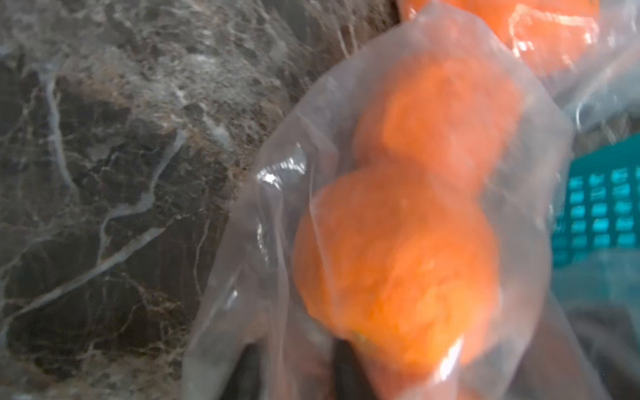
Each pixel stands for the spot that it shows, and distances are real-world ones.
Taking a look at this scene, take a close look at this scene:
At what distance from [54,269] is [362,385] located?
0.300ft

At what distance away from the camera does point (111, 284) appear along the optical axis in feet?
0.356

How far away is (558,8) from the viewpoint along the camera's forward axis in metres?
0.178

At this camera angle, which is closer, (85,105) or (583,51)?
(85,105)

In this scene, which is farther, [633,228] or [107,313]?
[633,228]

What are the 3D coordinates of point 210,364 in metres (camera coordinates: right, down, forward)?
(-0.039, 0.054, 0.126)

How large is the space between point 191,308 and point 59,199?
0.055 m

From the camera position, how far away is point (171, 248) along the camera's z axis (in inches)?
4.74

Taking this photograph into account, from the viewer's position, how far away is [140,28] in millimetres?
116

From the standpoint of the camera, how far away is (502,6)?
0.173 meters

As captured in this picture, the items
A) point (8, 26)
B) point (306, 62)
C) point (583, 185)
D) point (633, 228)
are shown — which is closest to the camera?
point (8, 26)

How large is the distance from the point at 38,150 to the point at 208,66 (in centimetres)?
6.5

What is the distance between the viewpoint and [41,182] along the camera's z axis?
0.097 meters

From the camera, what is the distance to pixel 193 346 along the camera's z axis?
12.4 cm

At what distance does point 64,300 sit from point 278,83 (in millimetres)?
111

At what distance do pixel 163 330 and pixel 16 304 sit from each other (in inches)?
1.67

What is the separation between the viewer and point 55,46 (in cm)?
10.0

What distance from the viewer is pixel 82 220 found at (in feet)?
0.340

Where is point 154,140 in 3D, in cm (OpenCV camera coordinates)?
(-6.0, -2.0, 11.8)

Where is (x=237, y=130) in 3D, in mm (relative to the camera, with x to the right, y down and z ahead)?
(-35, -28, 139)

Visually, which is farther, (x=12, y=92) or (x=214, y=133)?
(x=214, y=133)

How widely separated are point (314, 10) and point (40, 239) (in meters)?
0.150

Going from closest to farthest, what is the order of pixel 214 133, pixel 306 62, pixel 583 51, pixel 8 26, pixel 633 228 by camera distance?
pixel 8 26, pixel 214 133, pixel 306 62, pixel 583 51, pixel 633 228
